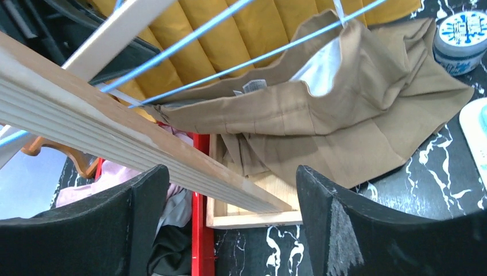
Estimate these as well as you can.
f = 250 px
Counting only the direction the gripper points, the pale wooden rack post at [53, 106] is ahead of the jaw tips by 0.5 cm.
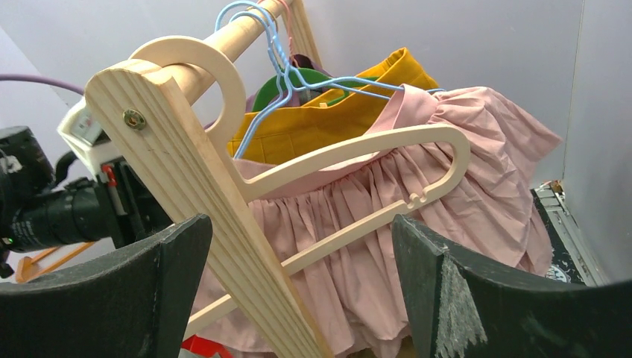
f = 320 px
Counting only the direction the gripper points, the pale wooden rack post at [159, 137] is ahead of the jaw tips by 4.7 cm.
